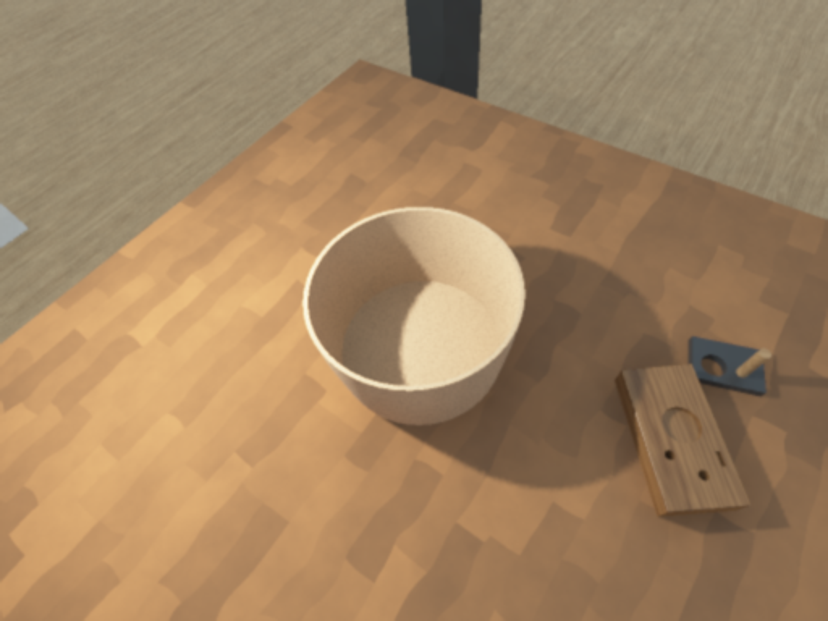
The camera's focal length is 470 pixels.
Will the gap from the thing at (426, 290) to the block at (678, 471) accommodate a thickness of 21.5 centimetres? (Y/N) N.
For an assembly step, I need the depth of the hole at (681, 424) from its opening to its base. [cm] 0.7 centimetres.
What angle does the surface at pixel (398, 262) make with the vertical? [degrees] 6°.
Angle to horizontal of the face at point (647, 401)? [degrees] 0°.
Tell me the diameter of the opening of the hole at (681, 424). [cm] 3.7 centimetres.
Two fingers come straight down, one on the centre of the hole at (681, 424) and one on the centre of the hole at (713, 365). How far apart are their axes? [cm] 9.5 centimetres.
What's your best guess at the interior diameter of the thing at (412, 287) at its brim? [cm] 21.1 centimetres.
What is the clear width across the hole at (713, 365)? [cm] 2.6 centimetres.
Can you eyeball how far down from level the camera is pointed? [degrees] 57°.
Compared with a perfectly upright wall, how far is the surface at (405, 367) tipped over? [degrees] 90°.
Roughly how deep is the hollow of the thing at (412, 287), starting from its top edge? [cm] 12.0 centimetres.
